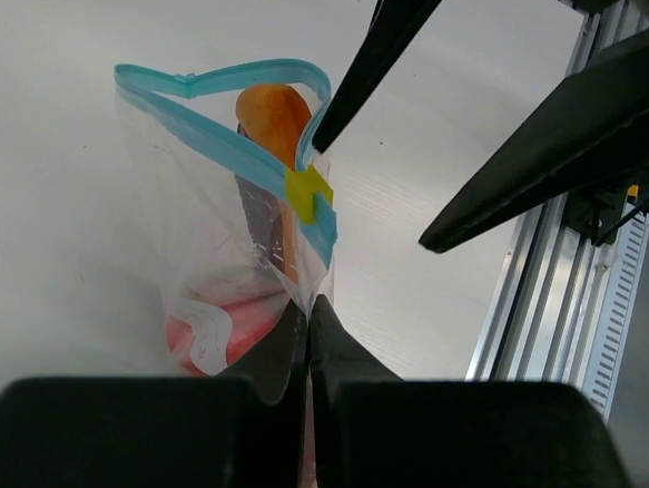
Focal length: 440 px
Is the point at 342,196 more in the foreground than the point at 27,295? Yes or no? No.
the point at 445,300 further than 10 in from cam
Yes or no? Yes.
What's the range from the camera to the point at 495,187? A rough figure will do. Approx. 4 in.
